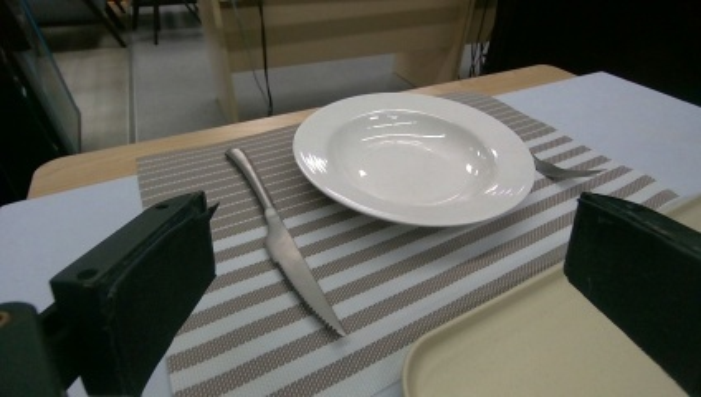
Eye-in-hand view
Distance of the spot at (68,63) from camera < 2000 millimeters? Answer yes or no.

No

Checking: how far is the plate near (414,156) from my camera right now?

Approx. 362 millimeters

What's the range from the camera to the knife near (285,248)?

Approx. 265 millimeters

